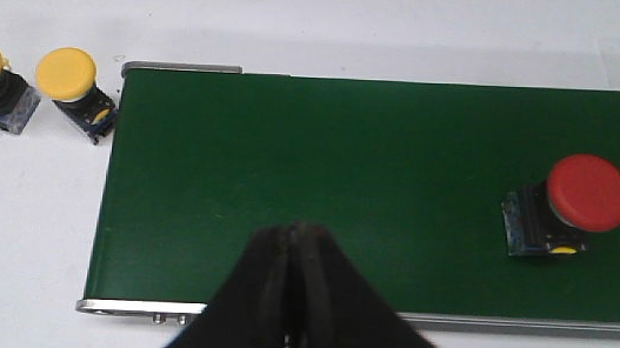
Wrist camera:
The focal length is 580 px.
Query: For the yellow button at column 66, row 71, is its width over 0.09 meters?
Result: Nope.
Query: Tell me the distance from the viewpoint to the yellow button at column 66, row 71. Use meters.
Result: ~0.371 meters.
